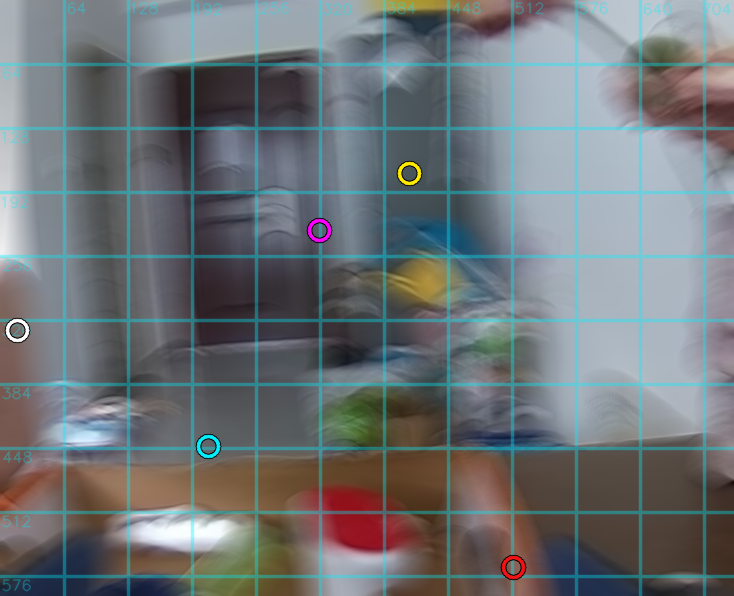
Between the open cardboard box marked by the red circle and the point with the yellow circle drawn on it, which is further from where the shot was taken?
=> The point with the yellow circle drawn on it is the more distant one.
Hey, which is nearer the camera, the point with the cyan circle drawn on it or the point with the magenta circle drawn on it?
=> The point with the cyan circle drawn on it, by the look of it.
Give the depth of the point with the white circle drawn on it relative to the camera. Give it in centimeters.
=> The camera is 58 centimeters from the point with the white circle drawn on it.
